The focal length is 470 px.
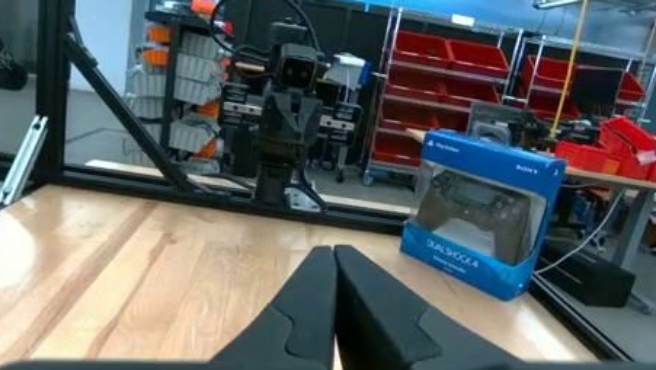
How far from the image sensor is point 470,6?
5158 mm

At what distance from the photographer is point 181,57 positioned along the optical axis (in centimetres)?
260.2

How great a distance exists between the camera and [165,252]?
565mm

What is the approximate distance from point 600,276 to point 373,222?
2468 mm

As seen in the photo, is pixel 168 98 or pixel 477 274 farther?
pixel 168 98

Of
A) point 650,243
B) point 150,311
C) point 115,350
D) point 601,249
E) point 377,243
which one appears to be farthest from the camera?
point 650,243

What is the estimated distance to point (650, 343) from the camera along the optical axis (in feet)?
8.064

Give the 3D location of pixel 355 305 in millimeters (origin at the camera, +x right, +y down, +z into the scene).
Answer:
(4, 20, 81)

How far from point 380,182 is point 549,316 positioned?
4.027 meters

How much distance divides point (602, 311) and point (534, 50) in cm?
287.7

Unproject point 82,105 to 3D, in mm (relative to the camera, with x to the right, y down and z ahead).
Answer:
(-2541, -819, 4614)

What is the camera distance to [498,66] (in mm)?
4472

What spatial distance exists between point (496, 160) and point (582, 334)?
0.218 m

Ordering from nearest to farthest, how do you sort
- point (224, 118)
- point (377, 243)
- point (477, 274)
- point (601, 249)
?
point (224, 118), point (477, 274), point (377, 243), point (601, 249)

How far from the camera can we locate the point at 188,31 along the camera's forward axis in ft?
8.507

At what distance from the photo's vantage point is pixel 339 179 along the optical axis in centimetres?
442.4

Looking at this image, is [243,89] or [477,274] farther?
[477,274]

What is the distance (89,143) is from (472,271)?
405.9 cm

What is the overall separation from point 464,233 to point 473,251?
27 millimetres

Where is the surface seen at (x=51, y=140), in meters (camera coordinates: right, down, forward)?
(-0.435, -0.070, 0.698)

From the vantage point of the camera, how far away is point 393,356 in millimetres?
64

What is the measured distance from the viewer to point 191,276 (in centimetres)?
52.0
